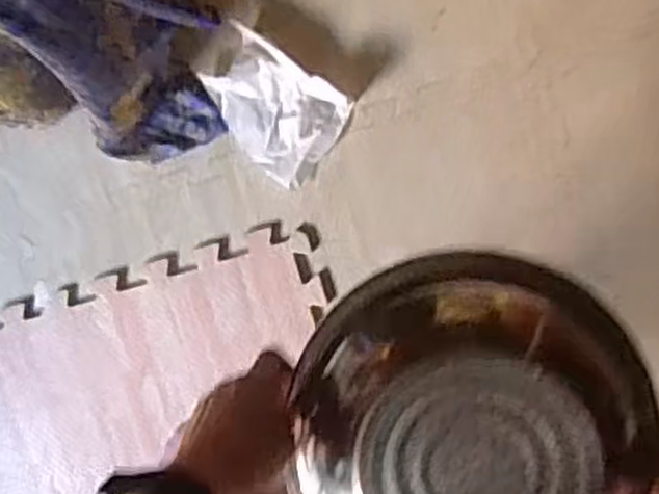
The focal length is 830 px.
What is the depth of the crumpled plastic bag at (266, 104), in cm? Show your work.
Edges: (204, 52), (331, 151)
Real span ~ 16.4 cm
Span in the image = sqrt((331 - 204)**2 + (151 - 52)**2) = 161 px
Distance = focal length * real span / span in the image = 830 * 16.4 / 161 = 84.5 cm
